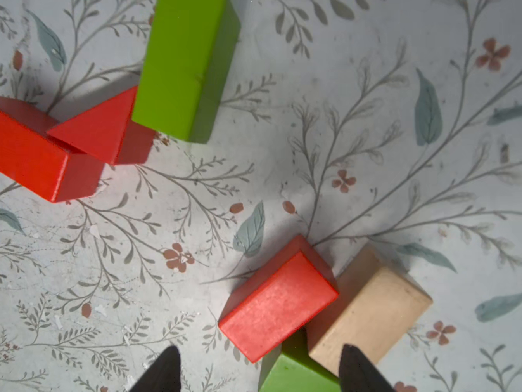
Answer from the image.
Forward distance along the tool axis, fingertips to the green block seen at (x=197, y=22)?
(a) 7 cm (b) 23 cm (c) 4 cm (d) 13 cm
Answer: a
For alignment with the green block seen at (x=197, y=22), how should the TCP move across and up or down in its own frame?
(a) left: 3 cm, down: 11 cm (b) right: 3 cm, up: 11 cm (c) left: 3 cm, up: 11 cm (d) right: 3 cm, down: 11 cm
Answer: c
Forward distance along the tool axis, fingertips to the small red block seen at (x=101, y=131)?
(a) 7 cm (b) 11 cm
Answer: a
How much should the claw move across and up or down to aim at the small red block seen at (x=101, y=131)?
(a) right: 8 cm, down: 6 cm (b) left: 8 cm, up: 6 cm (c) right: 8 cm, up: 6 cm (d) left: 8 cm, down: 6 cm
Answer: b
